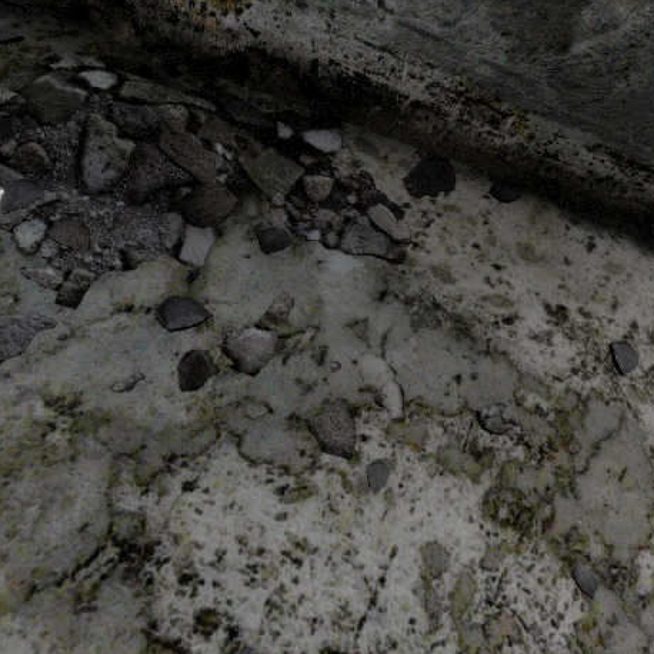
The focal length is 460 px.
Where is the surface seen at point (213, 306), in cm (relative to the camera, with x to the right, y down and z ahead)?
(-46, -9, 190)

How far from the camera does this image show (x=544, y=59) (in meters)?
2.01

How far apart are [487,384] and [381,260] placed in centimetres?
74

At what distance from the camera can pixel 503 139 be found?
2.43 m

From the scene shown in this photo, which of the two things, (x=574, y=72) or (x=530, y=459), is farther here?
(x=574, y=72)

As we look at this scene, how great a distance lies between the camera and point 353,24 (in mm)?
2092

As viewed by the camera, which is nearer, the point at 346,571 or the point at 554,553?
the point at 346,571

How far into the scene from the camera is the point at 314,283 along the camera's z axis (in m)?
2.05

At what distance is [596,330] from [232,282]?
1.82 m

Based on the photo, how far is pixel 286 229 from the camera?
2145 mm

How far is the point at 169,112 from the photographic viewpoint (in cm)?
200

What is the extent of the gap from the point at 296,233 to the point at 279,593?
4.60 ft

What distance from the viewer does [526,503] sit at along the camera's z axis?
180 centimetres

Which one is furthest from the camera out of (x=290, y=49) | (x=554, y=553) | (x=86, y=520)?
(x=290, y=49)

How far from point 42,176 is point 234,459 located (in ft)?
4.79

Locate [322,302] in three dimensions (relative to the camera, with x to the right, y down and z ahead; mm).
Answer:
(-17, -118, 2011)

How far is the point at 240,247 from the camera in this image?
2.05 m

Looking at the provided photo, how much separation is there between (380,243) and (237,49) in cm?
132

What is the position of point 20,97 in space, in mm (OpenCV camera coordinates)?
(-1312, -992, 1952)

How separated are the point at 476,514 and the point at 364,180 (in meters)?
1.65

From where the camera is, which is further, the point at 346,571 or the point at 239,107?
the point at 239,107

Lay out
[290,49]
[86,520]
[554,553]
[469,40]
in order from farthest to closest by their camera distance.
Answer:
[290,49], [469,40], [554,553], [86,520]

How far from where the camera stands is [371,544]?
1.63m
